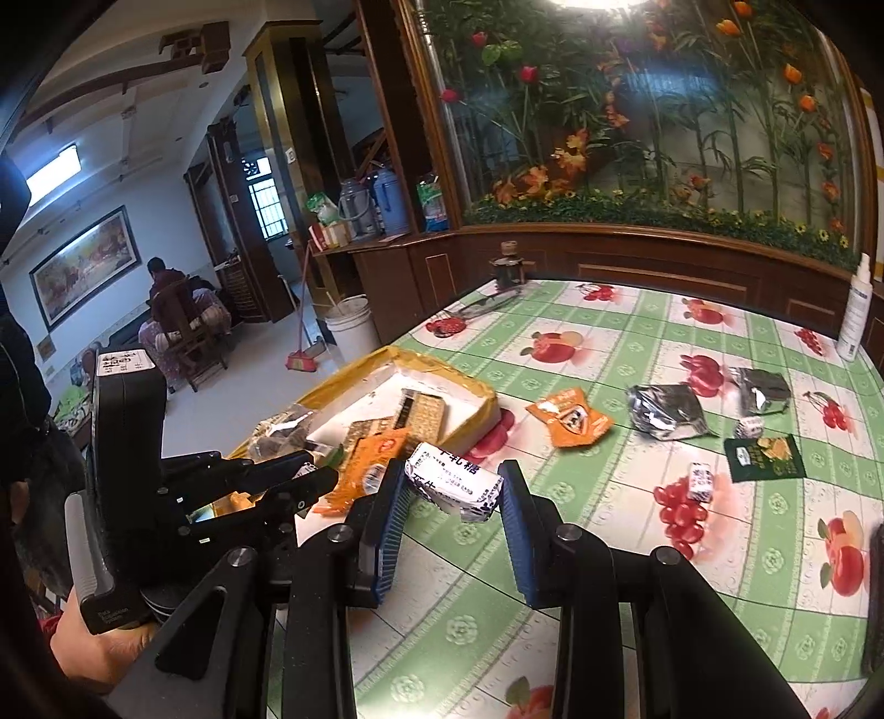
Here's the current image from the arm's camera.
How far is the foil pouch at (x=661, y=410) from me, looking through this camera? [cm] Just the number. 26.9
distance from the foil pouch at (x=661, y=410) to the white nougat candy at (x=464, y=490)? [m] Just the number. 0.250
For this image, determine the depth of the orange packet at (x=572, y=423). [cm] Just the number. 30.1
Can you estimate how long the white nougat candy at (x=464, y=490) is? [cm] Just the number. 3.3
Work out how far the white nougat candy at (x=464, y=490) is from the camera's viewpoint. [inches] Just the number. 4.1
